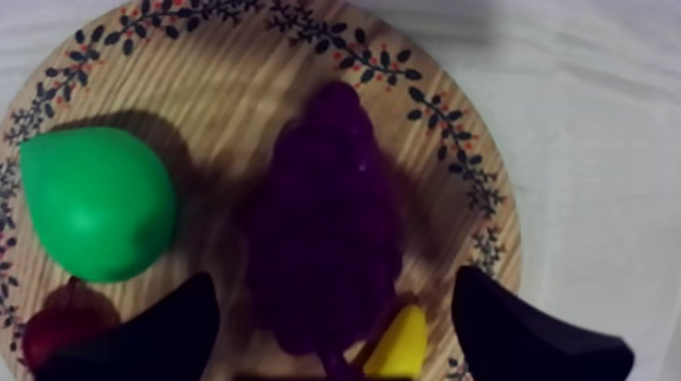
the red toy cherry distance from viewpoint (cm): 14
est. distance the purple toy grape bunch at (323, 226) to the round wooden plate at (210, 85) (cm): 8
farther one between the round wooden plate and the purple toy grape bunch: round wooden plate
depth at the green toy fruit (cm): 12
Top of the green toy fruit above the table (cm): 5
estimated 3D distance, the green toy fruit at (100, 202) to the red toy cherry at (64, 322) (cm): 8
